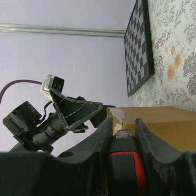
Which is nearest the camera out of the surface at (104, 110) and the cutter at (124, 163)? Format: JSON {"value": "cutter at (124, 163)"}
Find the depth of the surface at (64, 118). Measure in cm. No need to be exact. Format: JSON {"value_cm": 38}
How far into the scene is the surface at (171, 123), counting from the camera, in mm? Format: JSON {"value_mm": 243}
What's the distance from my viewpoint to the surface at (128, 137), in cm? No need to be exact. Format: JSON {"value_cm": 11}
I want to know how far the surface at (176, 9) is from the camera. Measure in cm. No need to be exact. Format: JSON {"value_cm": 39}
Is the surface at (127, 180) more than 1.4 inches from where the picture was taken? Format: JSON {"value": true}
